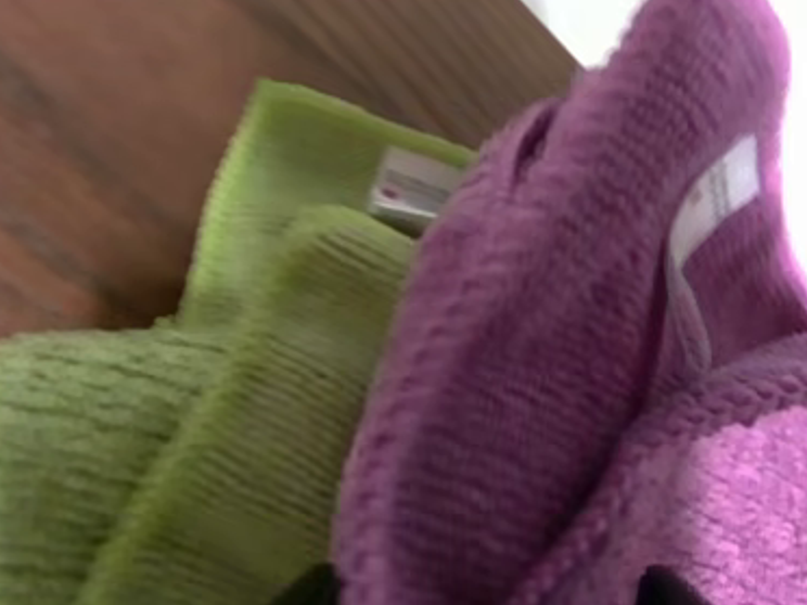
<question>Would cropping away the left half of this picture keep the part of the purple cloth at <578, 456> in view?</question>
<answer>Yes.</answer>
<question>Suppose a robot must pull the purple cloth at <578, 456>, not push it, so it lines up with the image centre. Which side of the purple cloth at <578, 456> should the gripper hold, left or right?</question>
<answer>Left.</answer>
